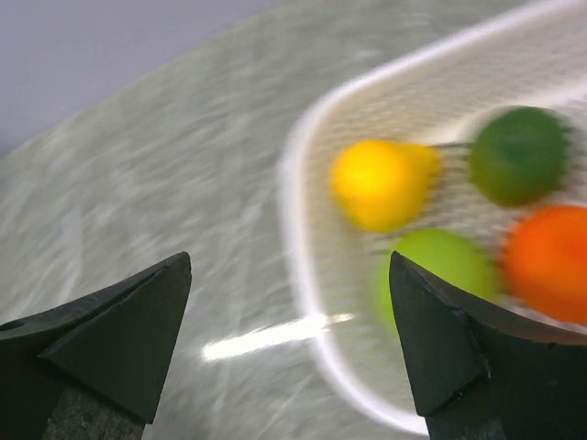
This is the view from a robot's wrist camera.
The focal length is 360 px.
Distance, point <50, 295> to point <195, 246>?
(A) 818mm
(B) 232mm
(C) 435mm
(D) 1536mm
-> B
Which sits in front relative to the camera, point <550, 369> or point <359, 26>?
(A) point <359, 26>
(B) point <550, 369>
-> B
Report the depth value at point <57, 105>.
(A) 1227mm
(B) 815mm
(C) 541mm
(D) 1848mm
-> C
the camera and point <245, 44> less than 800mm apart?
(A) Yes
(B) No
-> A
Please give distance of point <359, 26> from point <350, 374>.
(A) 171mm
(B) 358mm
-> B
